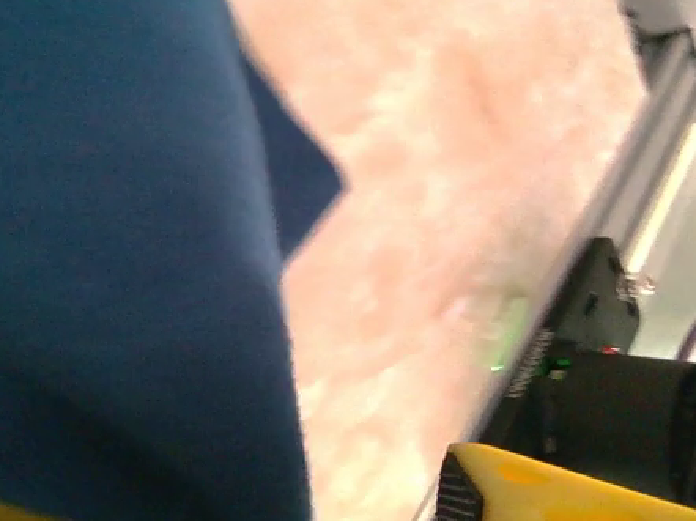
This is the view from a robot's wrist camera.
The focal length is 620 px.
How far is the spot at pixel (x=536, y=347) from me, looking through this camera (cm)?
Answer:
30.9
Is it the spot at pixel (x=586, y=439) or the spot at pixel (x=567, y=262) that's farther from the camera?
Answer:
spot at pixel (x=567, y=262)
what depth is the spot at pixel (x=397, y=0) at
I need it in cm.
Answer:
24.4
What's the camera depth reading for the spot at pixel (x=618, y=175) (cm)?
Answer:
38.4
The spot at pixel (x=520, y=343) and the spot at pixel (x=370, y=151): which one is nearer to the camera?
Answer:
spot at pixel (x=370, y=151)
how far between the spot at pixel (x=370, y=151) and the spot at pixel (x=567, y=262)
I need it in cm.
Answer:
15.8
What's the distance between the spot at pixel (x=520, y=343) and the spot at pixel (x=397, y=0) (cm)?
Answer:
16.8
